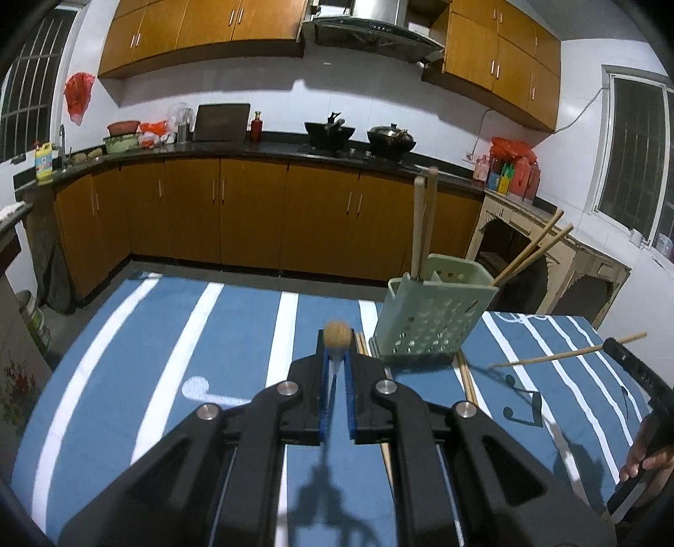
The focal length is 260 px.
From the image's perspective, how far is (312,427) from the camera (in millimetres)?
61

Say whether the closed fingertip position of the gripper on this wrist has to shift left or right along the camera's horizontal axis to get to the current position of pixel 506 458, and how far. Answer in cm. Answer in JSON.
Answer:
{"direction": "right", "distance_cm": 4.3}

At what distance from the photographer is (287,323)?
1.225ft

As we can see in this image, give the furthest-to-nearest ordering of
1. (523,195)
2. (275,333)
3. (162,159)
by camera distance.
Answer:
(523,195) → (162,159) → (275,333)

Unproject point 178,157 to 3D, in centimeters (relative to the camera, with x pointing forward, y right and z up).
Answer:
(115.4, -89.1, 66.4)

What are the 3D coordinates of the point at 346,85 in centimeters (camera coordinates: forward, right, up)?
(148.2, 6.9, 134.4)

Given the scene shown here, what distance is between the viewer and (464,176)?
1.85m

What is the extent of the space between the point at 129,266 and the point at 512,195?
9.488 feet

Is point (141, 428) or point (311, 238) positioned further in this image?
point (311, 238)

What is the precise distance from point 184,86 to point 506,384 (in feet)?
7.90

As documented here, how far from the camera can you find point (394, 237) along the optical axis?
4.951 ft

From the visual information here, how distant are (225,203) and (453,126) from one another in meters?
1.75

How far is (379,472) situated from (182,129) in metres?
2.14

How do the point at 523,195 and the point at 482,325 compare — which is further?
the point at 523,195

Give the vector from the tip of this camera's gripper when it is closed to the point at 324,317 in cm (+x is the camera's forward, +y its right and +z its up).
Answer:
(26.9, -1.7, -3.3)

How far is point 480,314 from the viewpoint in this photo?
300mm

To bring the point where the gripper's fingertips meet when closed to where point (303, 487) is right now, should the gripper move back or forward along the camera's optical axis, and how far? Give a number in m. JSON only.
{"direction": "forward", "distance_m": 0.048}

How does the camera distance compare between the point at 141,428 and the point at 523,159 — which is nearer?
the point at 141,428

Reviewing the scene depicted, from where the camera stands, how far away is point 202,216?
1356 mm

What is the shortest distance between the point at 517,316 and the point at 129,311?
2.540ft

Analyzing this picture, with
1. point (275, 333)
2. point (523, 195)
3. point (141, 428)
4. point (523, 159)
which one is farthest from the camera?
point (523, 195)

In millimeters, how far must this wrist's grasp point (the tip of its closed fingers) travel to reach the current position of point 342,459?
171

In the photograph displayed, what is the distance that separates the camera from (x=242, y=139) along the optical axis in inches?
62.74

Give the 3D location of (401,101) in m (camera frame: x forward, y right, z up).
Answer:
(1.549, 0.477, 1.275)

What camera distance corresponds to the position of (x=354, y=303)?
0.44 m

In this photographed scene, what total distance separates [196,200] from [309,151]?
2.340 ft

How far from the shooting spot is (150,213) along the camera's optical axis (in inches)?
51.38
